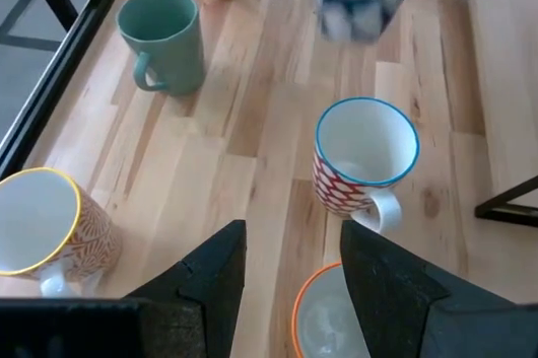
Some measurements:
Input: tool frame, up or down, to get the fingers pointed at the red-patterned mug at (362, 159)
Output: down
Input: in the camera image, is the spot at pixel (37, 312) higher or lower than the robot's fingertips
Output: lower
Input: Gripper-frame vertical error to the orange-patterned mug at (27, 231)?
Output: 75mm down
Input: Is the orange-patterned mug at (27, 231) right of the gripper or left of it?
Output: left
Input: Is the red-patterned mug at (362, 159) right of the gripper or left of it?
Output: right
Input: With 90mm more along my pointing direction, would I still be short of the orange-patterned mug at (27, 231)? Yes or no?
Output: yes
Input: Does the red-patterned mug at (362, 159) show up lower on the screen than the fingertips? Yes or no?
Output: no
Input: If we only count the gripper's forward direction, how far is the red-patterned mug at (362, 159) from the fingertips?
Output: 213mm
